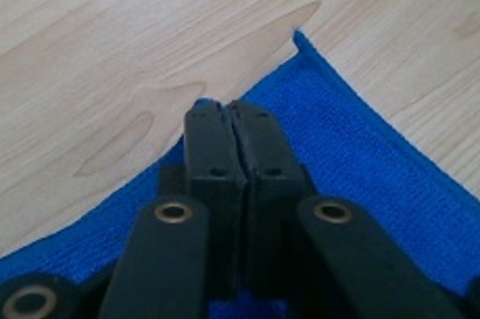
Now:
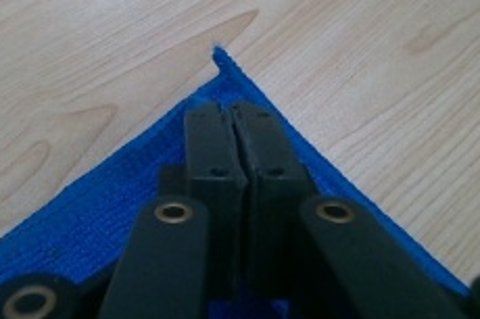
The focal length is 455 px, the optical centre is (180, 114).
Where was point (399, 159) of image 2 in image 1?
[453, 127]
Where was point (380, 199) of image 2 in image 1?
[439, 159]
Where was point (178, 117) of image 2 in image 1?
[261, 91]
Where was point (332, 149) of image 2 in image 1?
[394, 118]
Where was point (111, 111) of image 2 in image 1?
[202, 87]
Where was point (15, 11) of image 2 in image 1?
[112, 4]
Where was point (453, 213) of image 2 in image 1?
out of view
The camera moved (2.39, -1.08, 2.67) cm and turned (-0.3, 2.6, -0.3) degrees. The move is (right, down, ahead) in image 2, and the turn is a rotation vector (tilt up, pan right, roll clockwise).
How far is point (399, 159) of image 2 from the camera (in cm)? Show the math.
In image 1: (453, 127)
Lens distortion: small
Without the rotation = (453, 127) rotated by (0.3, -2.6, 0.3) degrees = (426, 126)
Parallax in y = 126 - 159 = -33 px
Pixels from centre = 126 - 114 = 12 px
Depth = (focal length * move down - pixels from centre * move ahead) / parallax = (455 * (-1.08) - 12 * 2.67) / (-33) = (-491.4 - 32.04) / (-33) = -523.44 / (-33) = 15.9 cm
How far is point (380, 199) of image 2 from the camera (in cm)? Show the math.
In image 1: (439, 159)
Lens distortion: small
Without the rotation = (439, 159) rotated by (0.3, -2.6, 0.3) degrees = (412, 157)
Parallax in y = 157 - 199 = -42 px
Pixels from centre = 157 - 114 = 43 px
Depth = (focal length * move down - pixels from centre * move ahead) / parallax = (455 * (-1.08) - 43 * 2.67) / (-42) = (-491.4 - 114.81) / (-42) = -606.21 / (-42) = 14.4 cm
